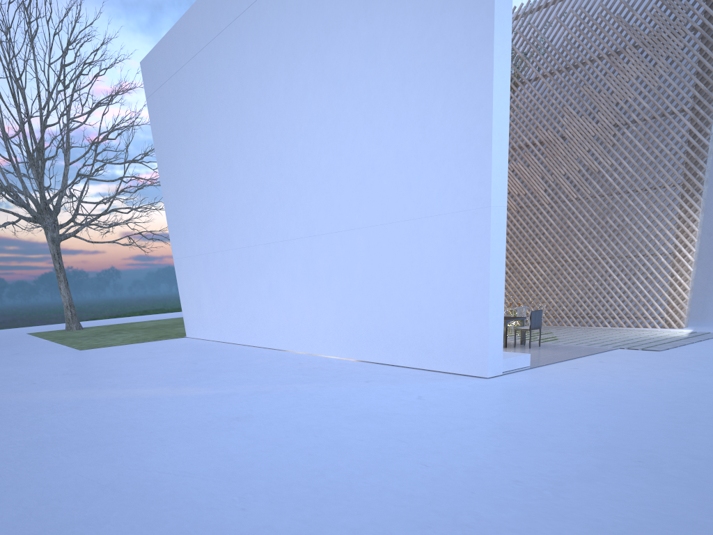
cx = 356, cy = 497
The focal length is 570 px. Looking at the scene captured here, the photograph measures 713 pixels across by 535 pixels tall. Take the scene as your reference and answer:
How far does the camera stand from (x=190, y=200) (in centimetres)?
922

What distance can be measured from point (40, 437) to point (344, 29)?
15.5 feet

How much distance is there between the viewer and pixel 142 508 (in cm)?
273

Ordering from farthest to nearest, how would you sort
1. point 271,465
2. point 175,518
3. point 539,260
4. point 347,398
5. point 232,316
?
point 232,316 > point 539,260 > point 347,398 > point 271,465 > point 175,518

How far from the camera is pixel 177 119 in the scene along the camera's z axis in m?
8.80

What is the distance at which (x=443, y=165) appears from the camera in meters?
4.91

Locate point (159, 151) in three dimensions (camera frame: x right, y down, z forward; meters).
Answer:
(-3.32, -5.85, 9.68)

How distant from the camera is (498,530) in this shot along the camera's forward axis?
225cm

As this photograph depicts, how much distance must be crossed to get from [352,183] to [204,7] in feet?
12.6

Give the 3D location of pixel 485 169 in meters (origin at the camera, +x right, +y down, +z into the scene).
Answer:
(1.03, -2.62, 4.58)

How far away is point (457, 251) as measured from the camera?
503 centimetres

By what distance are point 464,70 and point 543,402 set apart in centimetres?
273

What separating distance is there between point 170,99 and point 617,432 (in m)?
9.08

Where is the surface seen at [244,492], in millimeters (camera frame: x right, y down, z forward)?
(-556, -25, 2833)

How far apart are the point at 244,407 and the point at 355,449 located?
1.67m

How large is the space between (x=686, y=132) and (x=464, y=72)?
3.90 m

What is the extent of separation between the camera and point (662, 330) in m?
7.31

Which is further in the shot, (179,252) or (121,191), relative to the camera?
(121,191)

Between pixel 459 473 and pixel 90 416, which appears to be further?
pixel 90 416

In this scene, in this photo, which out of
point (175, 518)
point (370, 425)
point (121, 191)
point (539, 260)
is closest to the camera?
point (175, 518)

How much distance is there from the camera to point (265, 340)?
8392mm

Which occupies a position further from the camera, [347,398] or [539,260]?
[539,260]

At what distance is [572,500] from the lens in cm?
247
